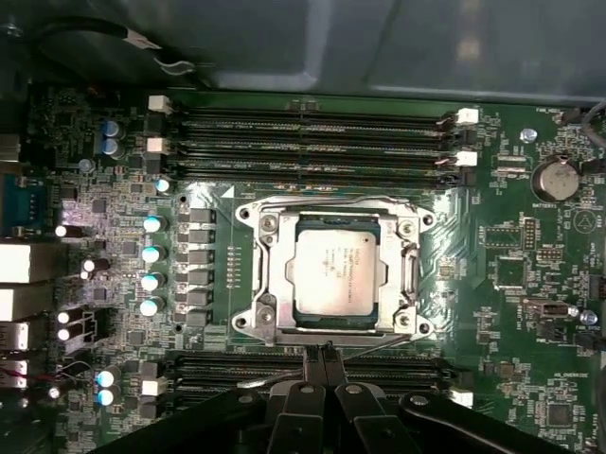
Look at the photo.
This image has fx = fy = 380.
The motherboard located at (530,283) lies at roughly 0.195 meters from the camera.
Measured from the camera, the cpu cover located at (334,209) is 0.191 meters away.
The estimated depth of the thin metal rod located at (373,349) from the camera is 0.191 meters.
